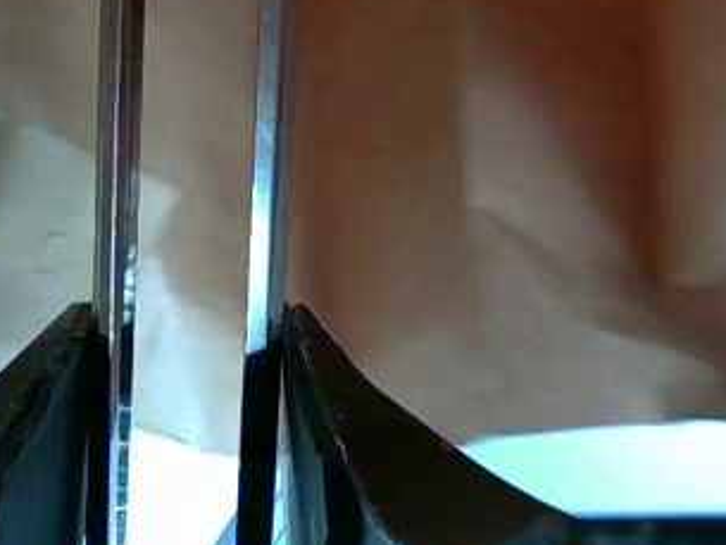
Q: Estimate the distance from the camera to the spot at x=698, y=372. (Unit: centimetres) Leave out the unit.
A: 20.6
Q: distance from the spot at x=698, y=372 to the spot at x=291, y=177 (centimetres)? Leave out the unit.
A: 10.3
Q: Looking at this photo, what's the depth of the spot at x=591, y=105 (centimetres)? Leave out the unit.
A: 22.9
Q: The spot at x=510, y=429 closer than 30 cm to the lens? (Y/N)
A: Y
